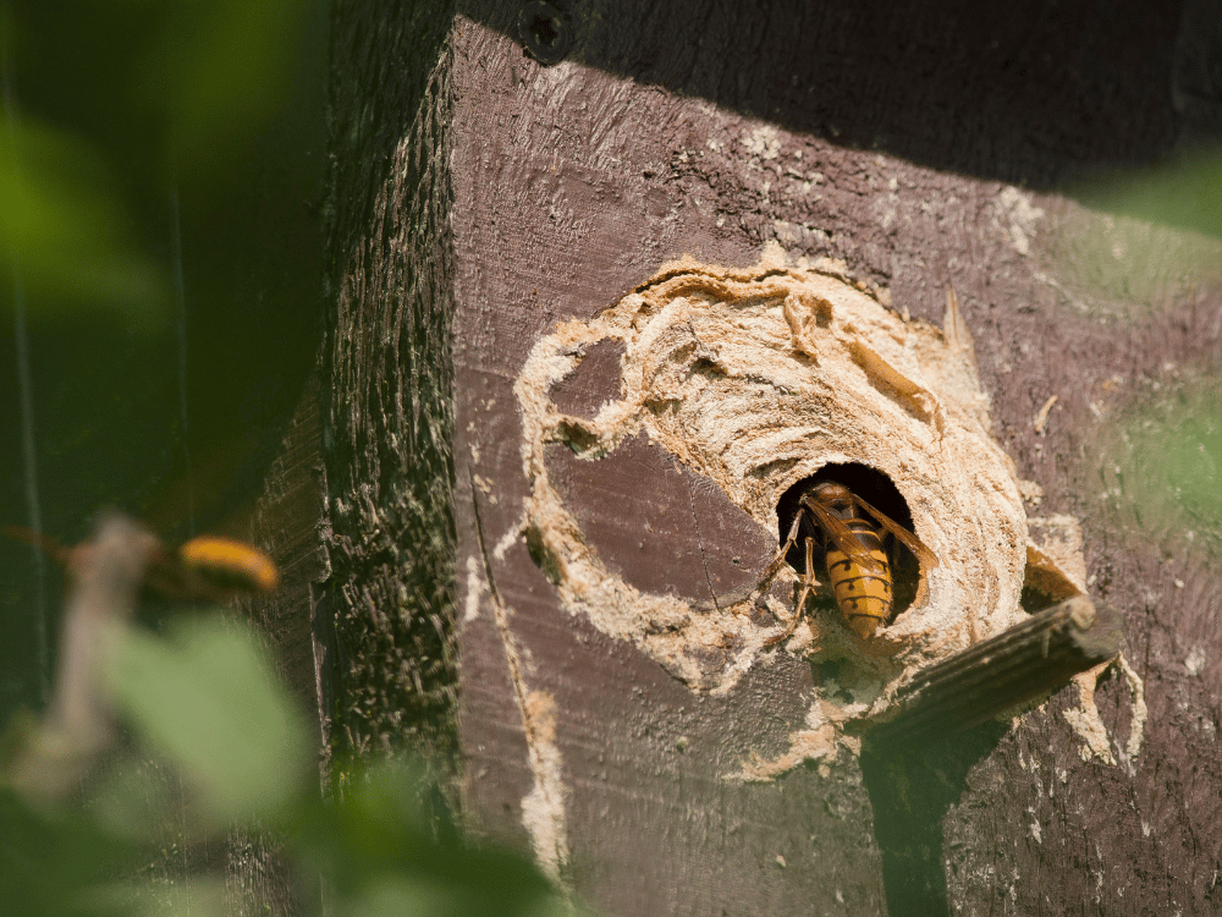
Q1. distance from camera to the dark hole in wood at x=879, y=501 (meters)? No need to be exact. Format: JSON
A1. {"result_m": 0.37}

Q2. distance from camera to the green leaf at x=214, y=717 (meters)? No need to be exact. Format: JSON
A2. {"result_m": 0.27}

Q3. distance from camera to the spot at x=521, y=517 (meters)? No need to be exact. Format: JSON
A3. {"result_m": 0.29}

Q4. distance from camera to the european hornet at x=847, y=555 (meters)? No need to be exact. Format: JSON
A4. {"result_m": 0.32}

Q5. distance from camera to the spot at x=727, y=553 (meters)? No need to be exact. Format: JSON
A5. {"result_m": 0.31}

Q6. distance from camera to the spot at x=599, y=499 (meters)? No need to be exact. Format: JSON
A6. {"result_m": 0.30}

